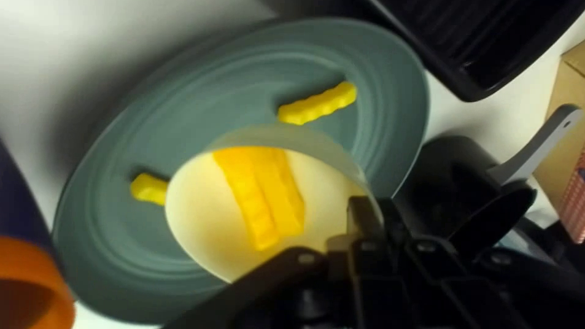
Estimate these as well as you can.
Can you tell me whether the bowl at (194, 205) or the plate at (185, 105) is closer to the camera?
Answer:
The bowl
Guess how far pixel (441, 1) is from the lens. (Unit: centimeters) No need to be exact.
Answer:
29 cm
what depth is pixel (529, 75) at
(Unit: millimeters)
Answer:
419 mm
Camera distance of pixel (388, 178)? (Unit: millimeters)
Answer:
356 mm
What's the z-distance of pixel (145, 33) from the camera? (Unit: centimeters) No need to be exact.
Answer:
21 cm
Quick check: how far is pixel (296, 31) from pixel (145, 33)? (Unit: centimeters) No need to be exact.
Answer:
7 cm
